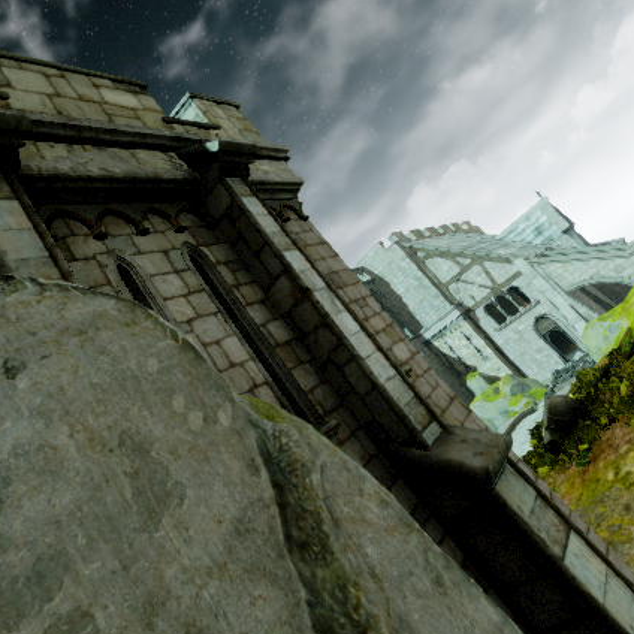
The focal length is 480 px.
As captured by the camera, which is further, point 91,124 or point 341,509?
point 91,124

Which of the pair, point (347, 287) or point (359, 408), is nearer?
point (359, 408)

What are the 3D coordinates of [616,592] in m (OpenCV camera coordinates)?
(2.58, 2.38, 4.80)

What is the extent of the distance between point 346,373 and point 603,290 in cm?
4030

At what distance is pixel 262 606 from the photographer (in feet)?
5.42

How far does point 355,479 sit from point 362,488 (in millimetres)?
48

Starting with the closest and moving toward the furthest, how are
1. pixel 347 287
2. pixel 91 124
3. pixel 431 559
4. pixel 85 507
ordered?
pixel 85 507
pixel 431 559
pixel 91 124
pixel 347 287

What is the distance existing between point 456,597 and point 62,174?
4.50m

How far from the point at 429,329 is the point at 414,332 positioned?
1539 mm

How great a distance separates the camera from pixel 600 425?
1362 cm

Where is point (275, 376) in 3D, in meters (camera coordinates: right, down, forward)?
(-0.46, 0.60, 5.09)

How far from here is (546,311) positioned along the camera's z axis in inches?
1297

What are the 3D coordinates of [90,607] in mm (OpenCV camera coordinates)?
(-613, 776, 1299)

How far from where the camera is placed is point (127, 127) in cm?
531

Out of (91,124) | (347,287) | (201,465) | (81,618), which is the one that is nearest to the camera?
(81,618)

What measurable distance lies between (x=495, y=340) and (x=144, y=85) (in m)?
32.4

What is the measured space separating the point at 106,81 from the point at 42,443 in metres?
6.10

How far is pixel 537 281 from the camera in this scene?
1283 inches

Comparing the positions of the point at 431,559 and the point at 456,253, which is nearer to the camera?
the point at 431,559

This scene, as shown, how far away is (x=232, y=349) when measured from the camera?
4783 mm

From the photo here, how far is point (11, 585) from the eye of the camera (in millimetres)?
1205

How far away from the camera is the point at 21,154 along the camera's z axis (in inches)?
164

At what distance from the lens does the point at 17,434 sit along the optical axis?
4.62 ft
